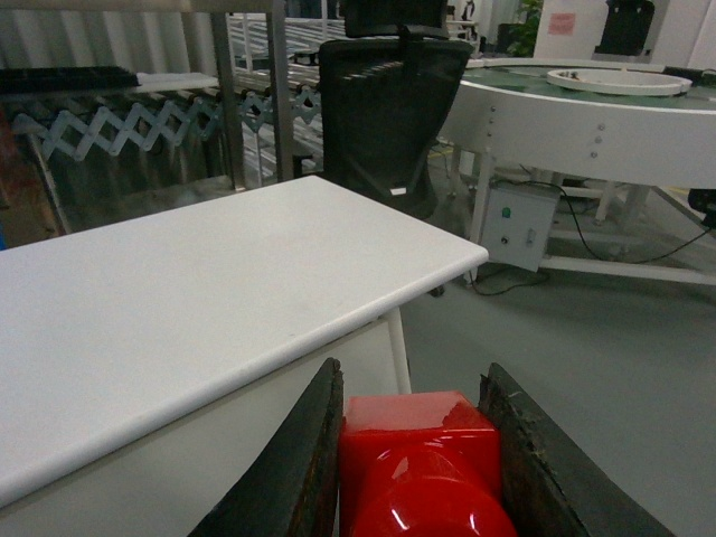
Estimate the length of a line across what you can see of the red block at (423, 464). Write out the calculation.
Actual size: about 3.0 cm
Endpoints: (339, 464), (500, 464)
Size in pixels = 500 - 339 = 161 px
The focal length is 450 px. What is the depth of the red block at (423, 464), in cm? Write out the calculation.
Depth = focal length * actual size / size in pixels = 450 * 3.0 / 161 = 8.4 cm
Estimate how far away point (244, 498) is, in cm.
6.4
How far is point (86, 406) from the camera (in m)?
0.429
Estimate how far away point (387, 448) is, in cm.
8.1
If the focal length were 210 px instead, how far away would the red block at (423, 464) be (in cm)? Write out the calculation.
Depth = focal length * actual size / size in pixels = 210 * 3.0 / 161 = 3.9 cm
